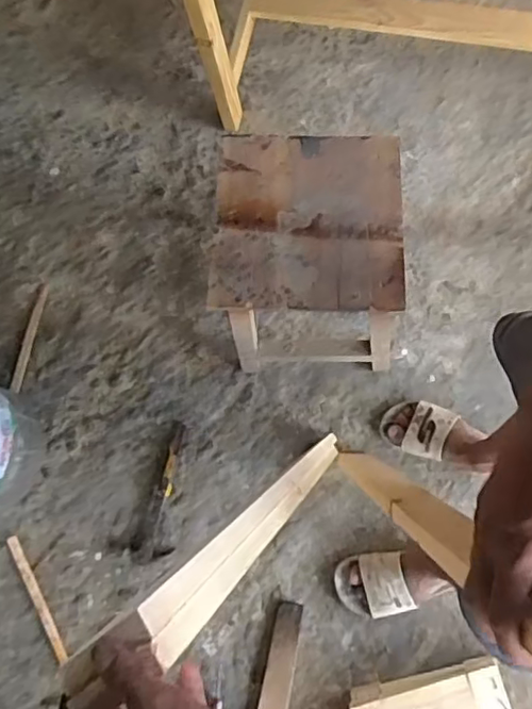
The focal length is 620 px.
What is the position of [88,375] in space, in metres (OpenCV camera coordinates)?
(-0.370, 0.028, 1.386)

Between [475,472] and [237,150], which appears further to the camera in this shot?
[475,472]

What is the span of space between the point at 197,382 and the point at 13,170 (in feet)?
2.32

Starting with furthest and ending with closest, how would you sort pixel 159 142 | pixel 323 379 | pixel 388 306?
pixel 159 142
pixel 323 379
pixel 388 306

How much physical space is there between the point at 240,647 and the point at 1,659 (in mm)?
450

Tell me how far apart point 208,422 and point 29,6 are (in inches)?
46.81

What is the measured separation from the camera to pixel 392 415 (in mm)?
1287

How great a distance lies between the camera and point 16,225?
58.66 inches

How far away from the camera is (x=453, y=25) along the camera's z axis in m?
1.25

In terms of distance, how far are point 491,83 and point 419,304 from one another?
0.62 metres

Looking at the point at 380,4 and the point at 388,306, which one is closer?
the point at 388,306

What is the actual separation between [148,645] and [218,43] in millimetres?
1089

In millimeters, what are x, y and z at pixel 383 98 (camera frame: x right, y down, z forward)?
(293, -638, 1421)

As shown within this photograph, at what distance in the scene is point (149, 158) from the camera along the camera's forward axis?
147.8 centimetres

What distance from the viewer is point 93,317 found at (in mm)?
1411

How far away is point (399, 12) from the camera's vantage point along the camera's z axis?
1266 mm

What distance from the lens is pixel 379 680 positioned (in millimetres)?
1209

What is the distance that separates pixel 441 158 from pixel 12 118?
108.4cm

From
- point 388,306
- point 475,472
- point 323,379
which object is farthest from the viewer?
point 323,379

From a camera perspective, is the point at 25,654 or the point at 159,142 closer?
the point at 25,654

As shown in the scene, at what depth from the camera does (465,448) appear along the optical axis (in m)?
1.18

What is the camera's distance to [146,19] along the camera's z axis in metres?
1.53

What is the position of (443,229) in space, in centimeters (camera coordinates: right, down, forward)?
(40.9, -29.2, 135.3)
